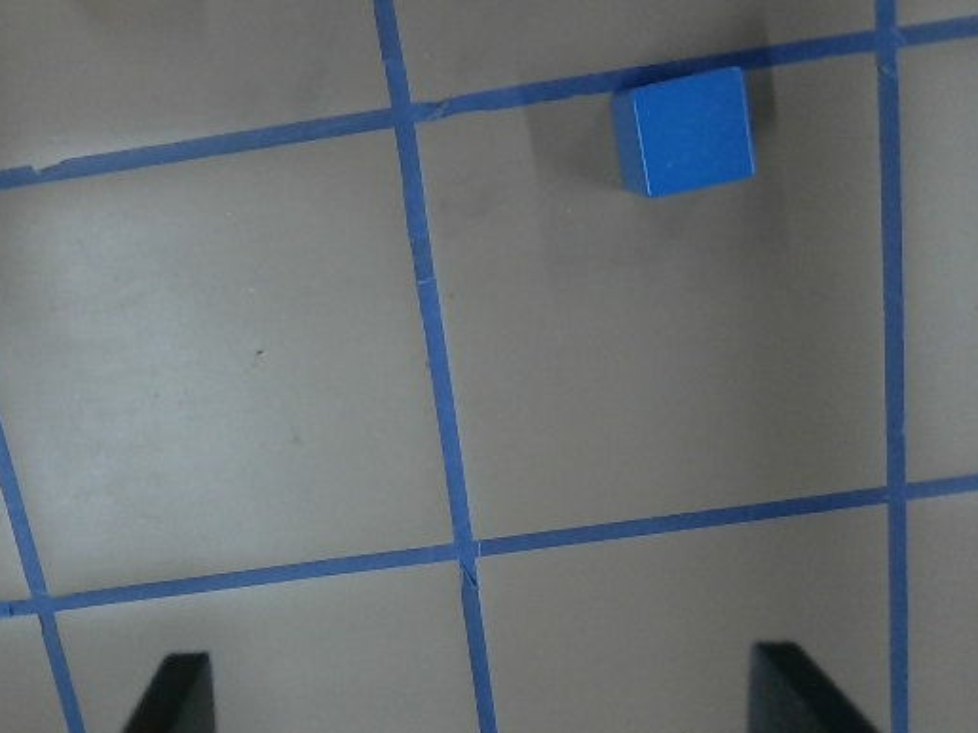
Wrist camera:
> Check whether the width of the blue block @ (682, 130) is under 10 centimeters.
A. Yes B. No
A
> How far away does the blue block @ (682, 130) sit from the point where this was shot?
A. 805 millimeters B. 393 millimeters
B
